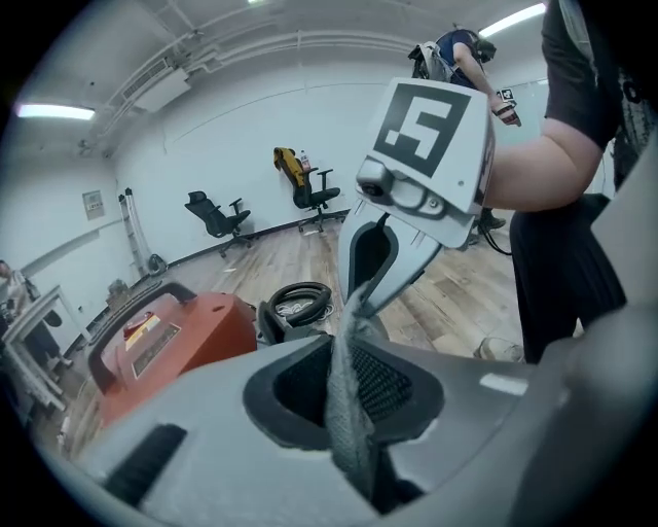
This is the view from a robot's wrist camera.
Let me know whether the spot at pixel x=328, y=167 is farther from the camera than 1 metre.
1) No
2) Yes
2) Yes
